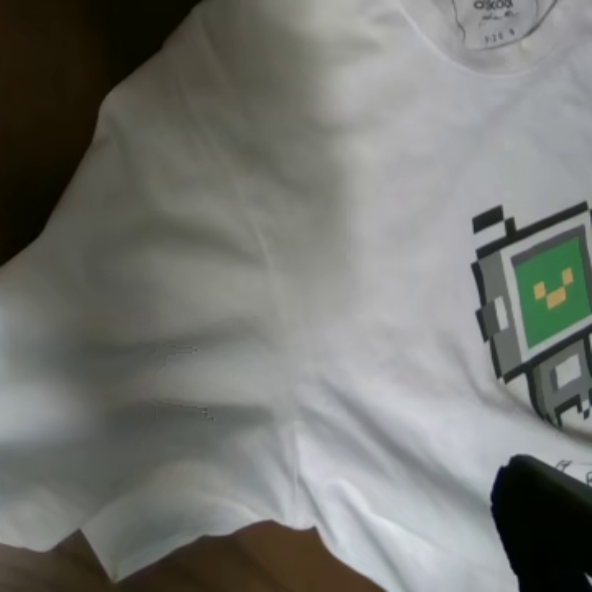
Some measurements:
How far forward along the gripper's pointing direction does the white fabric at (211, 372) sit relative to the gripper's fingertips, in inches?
5.2 in ahead.
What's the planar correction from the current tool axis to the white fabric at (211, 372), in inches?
Move the gripper 0.6 in to the left and 2.6 in down.
